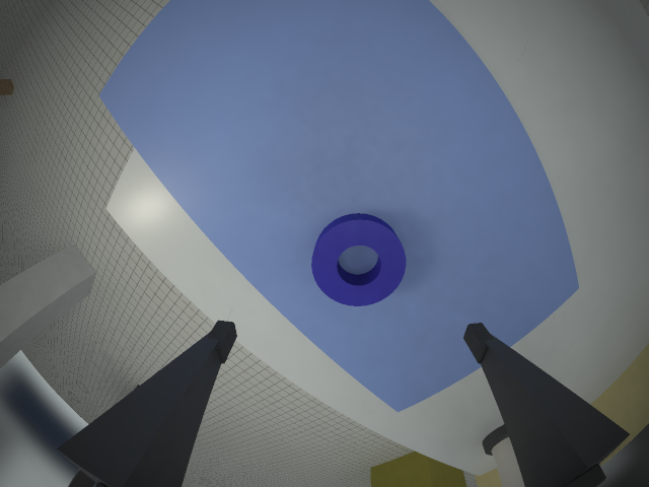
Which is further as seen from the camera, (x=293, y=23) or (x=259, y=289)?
(x=259, y=289)

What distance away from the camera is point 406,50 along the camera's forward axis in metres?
0.150

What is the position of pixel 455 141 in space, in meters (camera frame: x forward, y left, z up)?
(0.171, -0.097, 0.075)

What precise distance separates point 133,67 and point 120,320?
4.704ft

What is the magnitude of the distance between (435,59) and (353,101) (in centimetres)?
7.3

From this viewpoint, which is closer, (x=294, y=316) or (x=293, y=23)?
(x=293, y=23)

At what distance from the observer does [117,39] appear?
2.039 feet

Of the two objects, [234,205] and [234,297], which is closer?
[234,205]

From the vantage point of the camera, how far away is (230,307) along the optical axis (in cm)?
23.7

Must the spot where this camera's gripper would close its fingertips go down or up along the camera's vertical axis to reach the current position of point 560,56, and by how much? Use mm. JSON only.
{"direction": "up", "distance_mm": 205}

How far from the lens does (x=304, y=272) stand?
215mm

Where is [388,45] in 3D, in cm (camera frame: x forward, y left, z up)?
(15.0, -4.6, 14.2)

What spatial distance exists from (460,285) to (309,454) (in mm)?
1798

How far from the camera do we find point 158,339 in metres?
1.101

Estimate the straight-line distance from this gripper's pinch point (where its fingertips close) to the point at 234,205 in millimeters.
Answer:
149

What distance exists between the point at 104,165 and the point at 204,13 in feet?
3.504

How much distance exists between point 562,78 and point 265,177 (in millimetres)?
283

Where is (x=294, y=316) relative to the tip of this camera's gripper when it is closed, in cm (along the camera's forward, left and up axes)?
(13.8, 3.8, -3.1)

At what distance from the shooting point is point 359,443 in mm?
1287

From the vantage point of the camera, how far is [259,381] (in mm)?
1125

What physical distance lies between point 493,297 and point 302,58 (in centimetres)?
25.9

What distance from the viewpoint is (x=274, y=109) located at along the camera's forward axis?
17.3 centimetres

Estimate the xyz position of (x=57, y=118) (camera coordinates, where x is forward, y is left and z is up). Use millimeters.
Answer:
(737, 1339, 627)

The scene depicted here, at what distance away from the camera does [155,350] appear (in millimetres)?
1137
